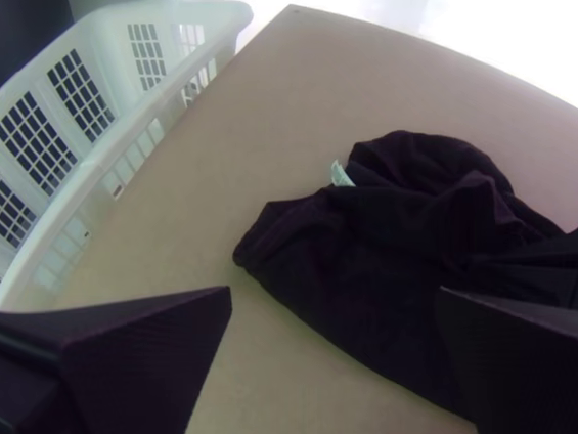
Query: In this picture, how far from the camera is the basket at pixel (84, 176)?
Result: I'd say 0.286 m.
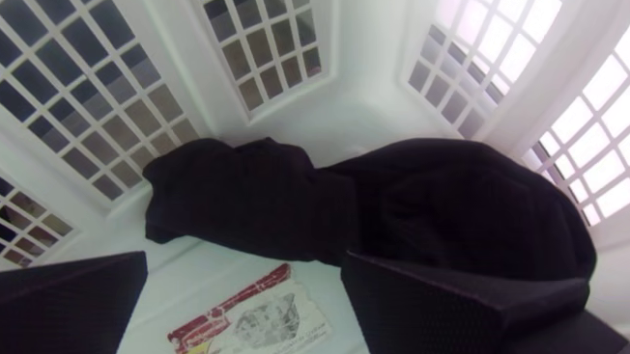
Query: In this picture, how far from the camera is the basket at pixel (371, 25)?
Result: I'd say 0.266 m.
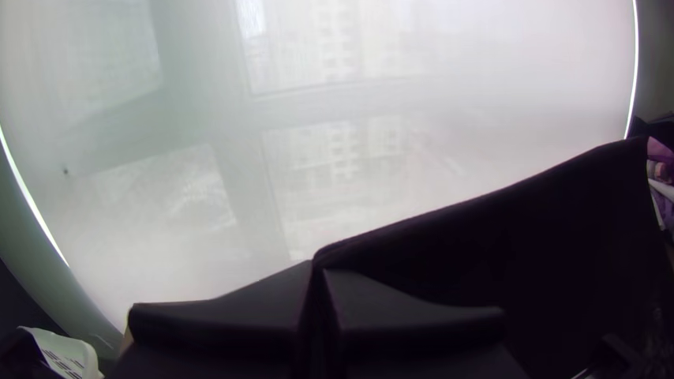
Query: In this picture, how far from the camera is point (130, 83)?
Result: I'd say 0.293 m.
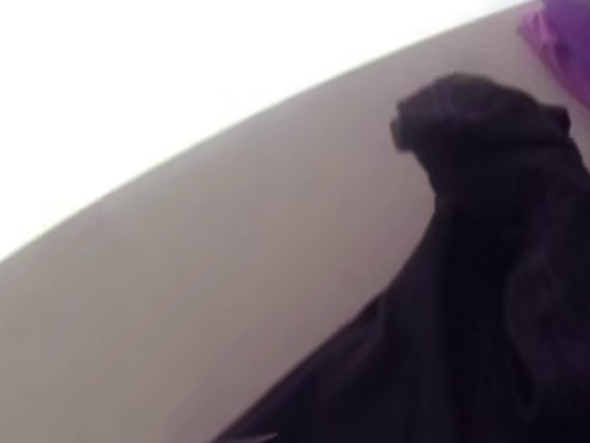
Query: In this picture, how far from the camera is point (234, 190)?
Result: I'd say 0.360 m.
